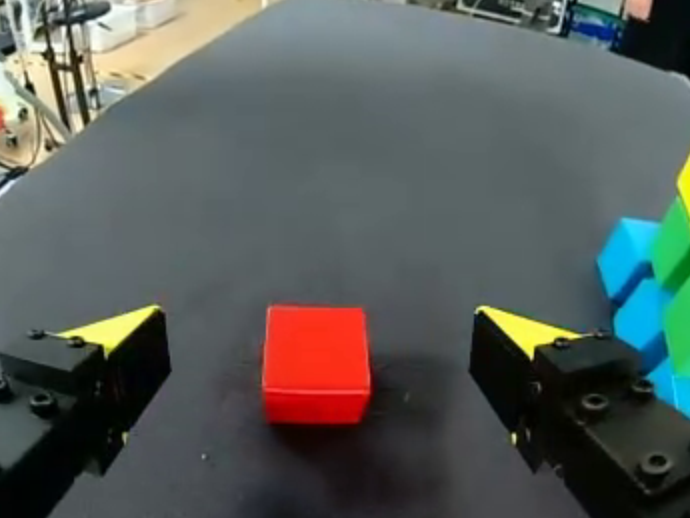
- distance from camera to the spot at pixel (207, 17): 2832 millimetres
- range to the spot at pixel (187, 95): 287 millimetres
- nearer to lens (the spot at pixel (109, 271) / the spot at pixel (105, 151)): The spot at pixel (109, 271)
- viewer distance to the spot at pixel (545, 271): 194 millimetres
